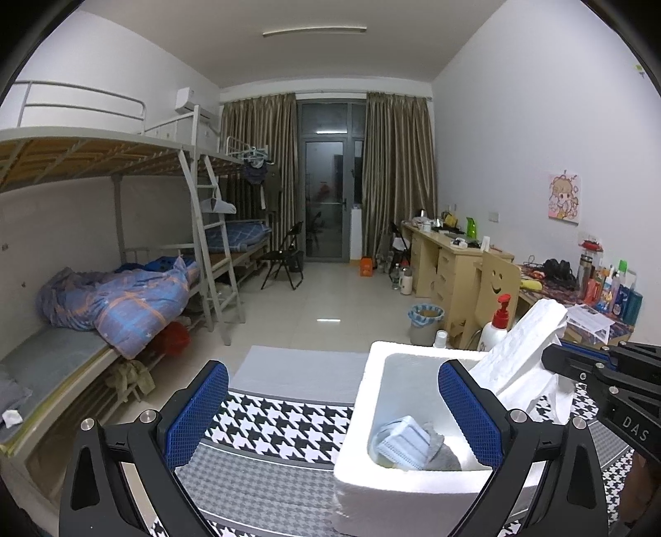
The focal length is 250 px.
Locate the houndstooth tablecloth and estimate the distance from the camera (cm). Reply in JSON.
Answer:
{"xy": [281, 421], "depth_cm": 35.4}

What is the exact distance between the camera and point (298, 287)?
303.3cm

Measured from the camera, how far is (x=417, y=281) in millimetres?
2651

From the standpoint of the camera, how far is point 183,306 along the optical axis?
1285 mm

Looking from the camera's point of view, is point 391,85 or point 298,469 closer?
point 298,469

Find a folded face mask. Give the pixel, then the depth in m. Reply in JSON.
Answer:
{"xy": [403, 441], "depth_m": 0.223}

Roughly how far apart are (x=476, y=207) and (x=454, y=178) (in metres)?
0.729

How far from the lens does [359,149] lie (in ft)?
11.401

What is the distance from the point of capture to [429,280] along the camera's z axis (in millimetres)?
2548

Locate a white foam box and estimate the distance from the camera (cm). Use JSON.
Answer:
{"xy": [413, 484], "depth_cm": 12.0}

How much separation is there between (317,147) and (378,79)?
1.532 meters

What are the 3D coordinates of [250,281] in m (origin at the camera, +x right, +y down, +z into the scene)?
(-1.058, -0.074, 3.161)

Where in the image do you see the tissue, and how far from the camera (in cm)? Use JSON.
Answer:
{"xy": [525, 351], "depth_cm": 13.4}

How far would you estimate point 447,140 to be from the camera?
2.808 m

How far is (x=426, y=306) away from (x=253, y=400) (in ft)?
5.702

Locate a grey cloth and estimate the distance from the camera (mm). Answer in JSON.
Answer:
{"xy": [443, 451], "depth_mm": 218}

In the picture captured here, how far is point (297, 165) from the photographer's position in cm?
345.6

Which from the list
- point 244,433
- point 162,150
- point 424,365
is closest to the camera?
point 424,365

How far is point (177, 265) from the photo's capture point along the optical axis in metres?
1.367

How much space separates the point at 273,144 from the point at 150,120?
75.26 inches

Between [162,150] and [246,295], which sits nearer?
[162,150]

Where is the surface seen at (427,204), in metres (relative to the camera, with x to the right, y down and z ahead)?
(1.414, -1.242, 3.489)
